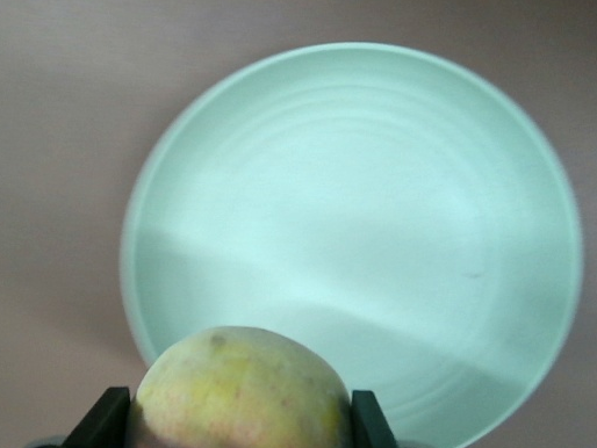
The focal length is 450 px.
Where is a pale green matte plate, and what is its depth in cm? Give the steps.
Location: (364, 194)
Edges: (145, 165), (578, 298)
Size in the image = √((578 − 145)² + (298 − 165)²) = 453 px
Real size ≈ 22.7 cm
Distance = focal length × real size ÷ size in the image = 450 × 22.7 ÷ 453 = 22.5 cm
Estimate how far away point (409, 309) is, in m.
0.25
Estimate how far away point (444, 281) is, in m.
0.24
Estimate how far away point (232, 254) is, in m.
0.25
